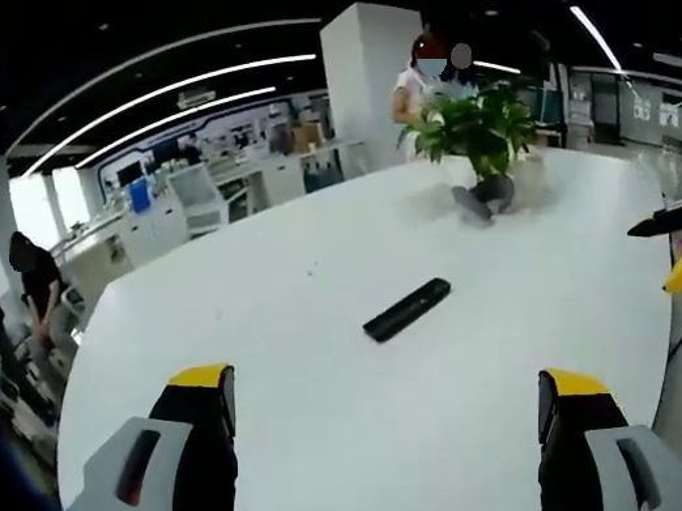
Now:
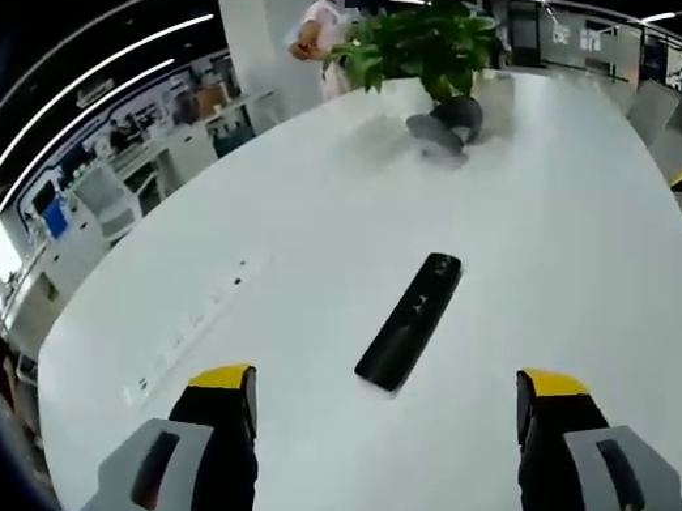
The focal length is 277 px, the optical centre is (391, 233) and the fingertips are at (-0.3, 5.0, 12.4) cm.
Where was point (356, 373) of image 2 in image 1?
[363, 328]
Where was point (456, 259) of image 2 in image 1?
[449, 284]
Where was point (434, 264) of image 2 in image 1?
[436, 284]
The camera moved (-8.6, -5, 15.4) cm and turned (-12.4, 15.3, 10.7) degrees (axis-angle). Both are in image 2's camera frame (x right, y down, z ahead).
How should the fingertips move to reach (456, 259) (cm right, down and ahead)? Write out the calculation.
Same point in image 1: (449, 284)
Lens distortion: small
Corrected for the turn = (449, 284) rotated by (12.4, -15.3, -10.7) degrees = (377, 219)
Parallax in x = 377 - 456 = -79 px
Pixels from centre = 377 - 391 = -14 px
Depth = (focal length * move right - pixels from centre * move ahead) / parallax = (277 * (-8.6) - (-14) * 15.4) / (-79) = (-2382.2 - (-215.6)) / (-79) = -2166.6 / (-79) = 27.4 cm
Right of the camera ~ 6.6 cm
Down from the camera ~ 2.7 cm
Offset = (right, down, depth) - fingertips = (6.6, 2.7, 27.4) - (-0.3, 5.0, 12.4) = (6.9, -2.3, 15.0) cm
Would the fingertips close on that exact spot? no
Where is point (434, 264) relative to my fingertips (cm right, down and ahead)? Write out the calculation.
Same point in image 1: (436, 284)
Lens distortion: small
Corrected for the turn = (436, 284) rotated by (12.4, -15.3, -10.7) degrees = (364, 221)
Parallax in x = 364 - 434 = -70 px
Pixels from centre = 364 - 391 = -27 px
Depth = (focal length * move right - pixels from centre * move ahead) / parallax = (277 * (-8.6) - (-27) * 15.4) / (-70) = (-2382.2 - (-415.8)) / (-70) = -1966.4 / (-70) = 28.1 cm
Right of the camera = (x - centre x) * depth / focal length = (434 - 391) * 28.1 / 277 = 4.4 cm
Down from the camera = (y - centre y) * depth / focal length = (264 - 233) * 28.1 / 277 = 3.1 cm
Offset = (right, down, depth) - fingertips = (4.4, 3.1, 28.1) - (-0.3, 5.0, 12.4) = (4.7, -1.9, 15.7) cm
Would the fingertips close on that exact spot? no
